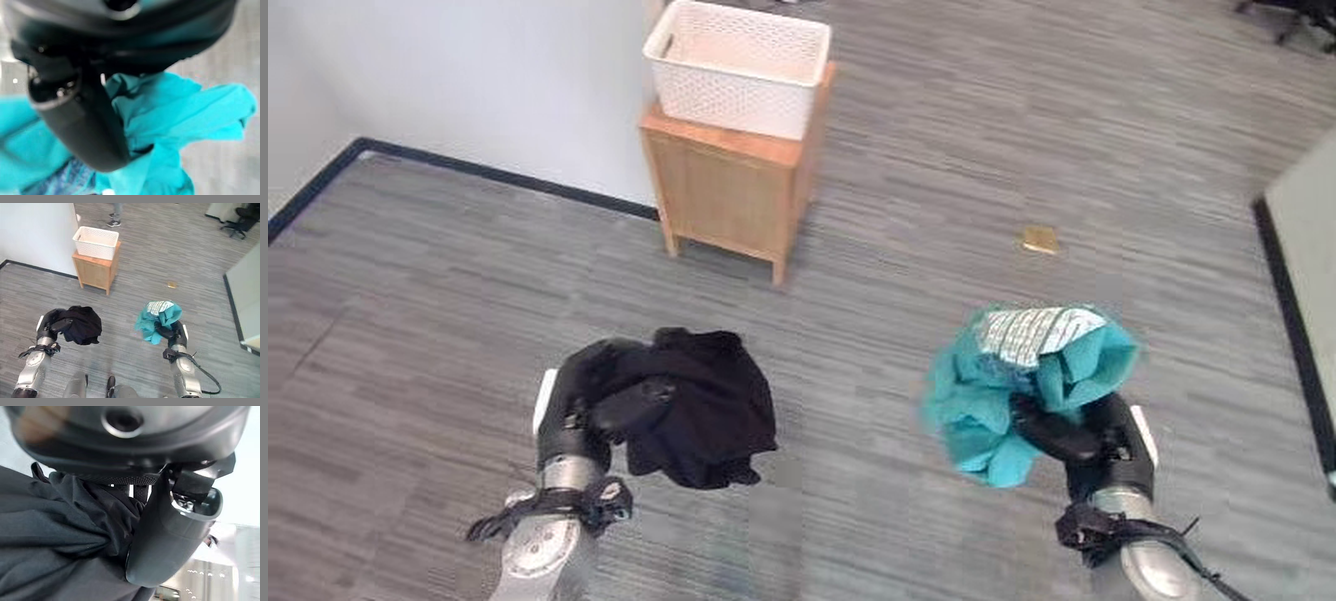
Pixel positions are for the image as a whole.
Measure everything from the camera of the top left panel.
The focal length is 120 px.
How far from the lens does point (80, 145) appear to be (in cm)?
7.2

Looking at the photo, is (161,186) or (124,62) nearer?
(124,62)

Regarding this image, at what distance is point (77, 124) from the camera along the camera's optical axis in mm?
65

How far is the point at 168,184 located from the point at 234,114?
0.351ft

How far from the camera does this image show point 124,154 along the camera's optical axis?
9.0 cm

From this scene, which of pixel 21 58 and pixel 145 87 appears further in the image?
pixel 145 87

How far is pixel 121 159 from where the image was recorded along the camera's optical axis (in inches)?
3.44

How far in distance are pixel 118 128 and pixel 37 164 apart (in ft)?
0.242

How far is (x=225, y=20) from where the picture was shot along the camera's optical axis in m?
0.063

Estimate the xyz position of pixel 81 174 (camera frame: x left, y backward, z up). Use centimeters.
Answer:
(4.5, -11.5, -6.8)

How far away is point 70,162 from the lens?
0.110 meters

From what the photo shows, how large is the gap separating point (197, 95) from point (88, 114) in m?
0.101

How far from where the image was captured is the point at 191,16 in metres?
0.051

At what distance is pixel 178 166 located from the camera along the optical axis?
0.144 meters

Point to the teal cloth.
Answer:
(183, 114)

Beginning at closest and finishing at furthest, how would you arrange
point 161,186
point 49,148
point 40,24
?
point 40,24 < point 49,148 < point 161,186

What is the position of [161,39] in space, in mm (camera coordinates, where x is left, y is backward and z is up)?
(-18, -68, 34)

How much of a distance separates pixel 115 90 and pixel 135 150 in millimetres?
59
